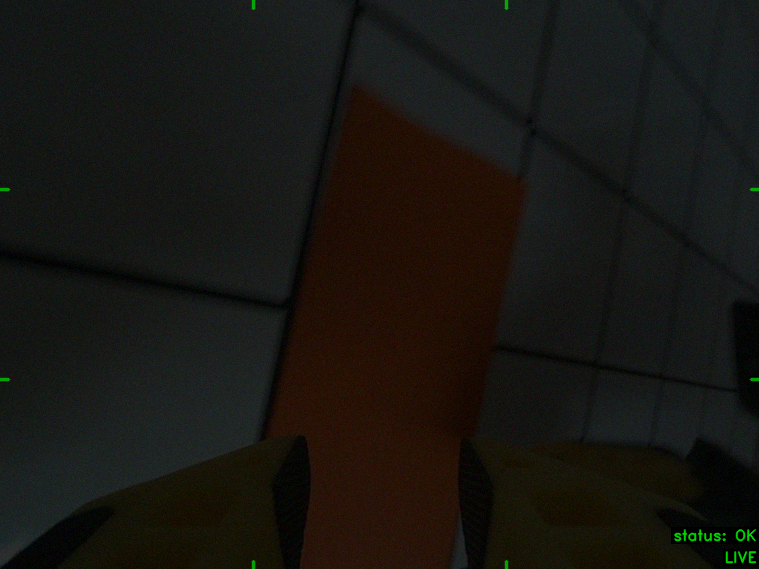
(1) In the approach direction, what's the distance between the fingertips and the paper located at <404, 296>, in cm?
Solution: 8.3 cm
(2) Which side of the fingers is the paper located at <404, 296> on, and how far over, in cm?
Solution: right: 0.8 cm
